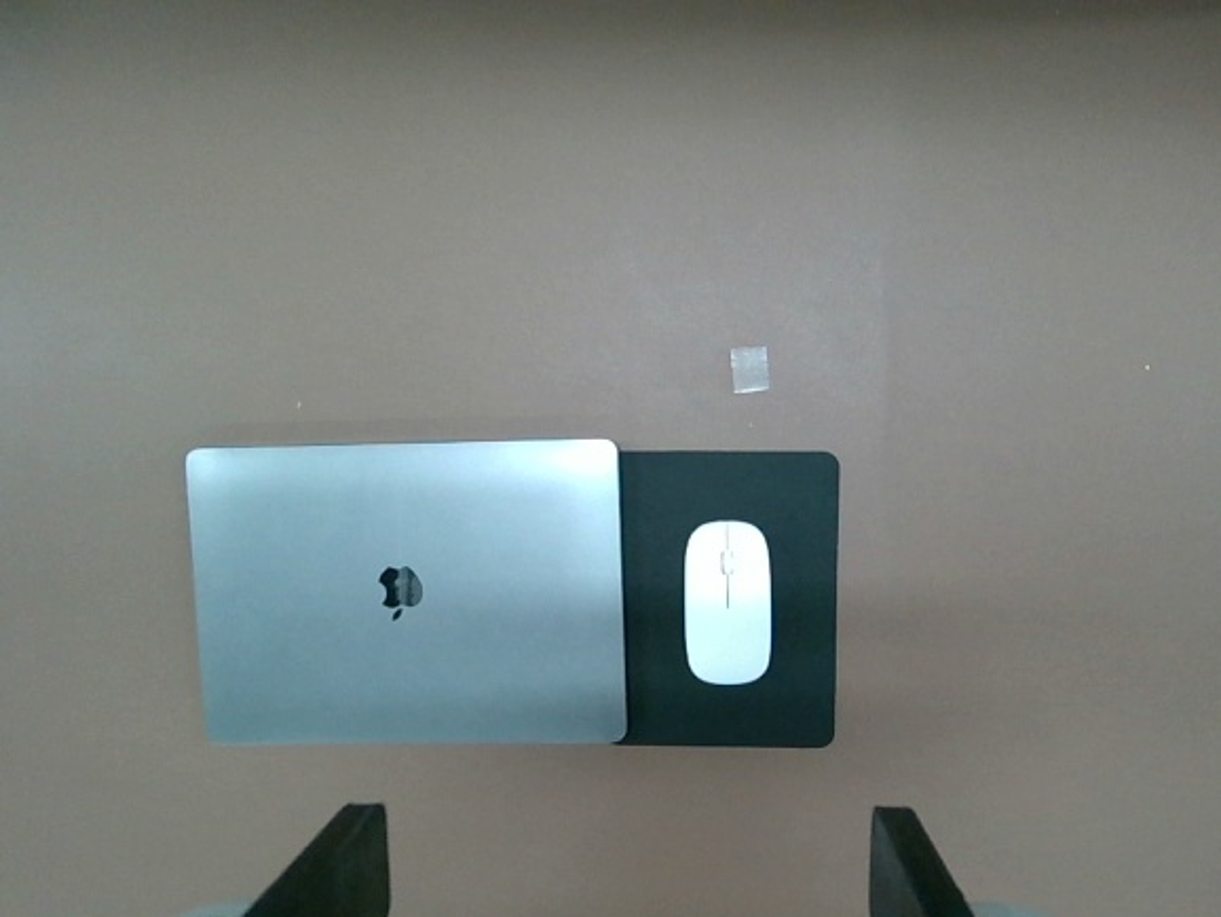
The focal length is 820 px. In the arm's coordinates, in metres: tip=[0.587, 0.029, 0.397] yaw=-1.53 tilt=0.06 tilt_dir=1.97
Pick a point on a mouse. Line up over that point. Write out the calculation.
Mouse: at (725, 550)
Where the gripper would land: (701, 542)
Gap right in the picture ≈ 0.017 m
Gap up in the picture ≈ -0.006 m
Picture right, in the arm's axes = (cos(yaw), sin(yaw)) = (cos(-1.53), sin(-1.53)) = (0.041, -0.999)
Picture up, in the arm's axes = (-sin(yaw), cos(yaw)) = (0.999, 0.041)
Move = gap right × picture right + gap up × picture up = 0.017 × (0.041, -0.999) + (-0.006) × (0.999, 0.041) = (-0.005, -0.017) m
Target = tip + move = (0.587, 0.029) + (-0.005, -0.017) = (0.582, 0.012) m
Length of the move = √((-0.005)² + (-0.017)²) = 0.018 m
Lined up to begin with (within 0.02 m)? 0.018 < 0.02, so yes
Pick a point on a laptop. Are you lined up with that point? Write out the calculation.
Laptop: at (402, 592)
Where the gripper would land: (701, 542)
Gap right in the picture ≈ -0.205 m
Gap up in the picture ≈ -0.030 m
Picture right, in the arm's axes = (cos(yaw), sin(yaw)) = (cos(-1.53), sin(-1.53)) = (0.041, -0.999)
Picture up, in the arm's axes = (-sin(yaw), cos(yaw)) = (0.999, 0.041)
Move = gap right × picture right + gap up × picture up = -0.205 × (0.041, -0.999) + (-0.030) × (0.999, 0.041) = (-0.038, 0.204) m
Target = tip + move = (0.587, 0.029) + (-0.038, 0.204) = (0.549, 0.233) m
Length of the move = √((-0.038)² + 0.204²) = 0.208 m
Lined up (within 0.02 m)? 0.208 ≥ 0.02, so no
